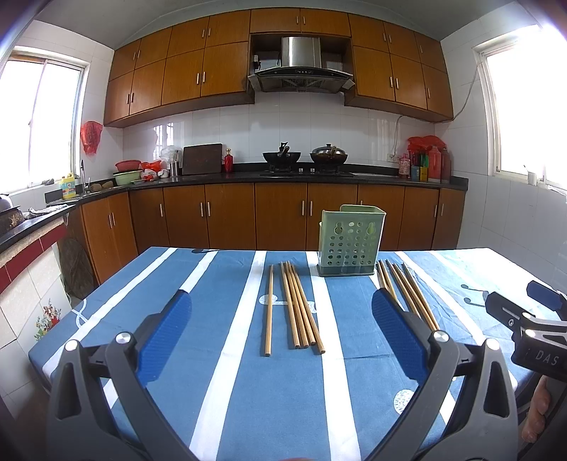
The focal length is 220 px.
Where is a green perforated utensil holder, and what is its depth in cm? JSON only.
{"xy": [349, 232], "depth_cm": 42.6}
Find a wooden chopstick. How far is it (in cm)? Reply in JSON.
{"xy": [286, 287], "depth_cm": 41.2}
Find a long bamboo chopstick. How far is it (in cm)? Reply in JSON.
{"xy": [310, 316], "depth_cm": 32.9}
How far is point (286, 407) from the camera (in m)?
0.177
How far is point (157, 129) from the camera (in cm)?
194.4
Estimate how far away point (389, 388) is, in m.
0.185
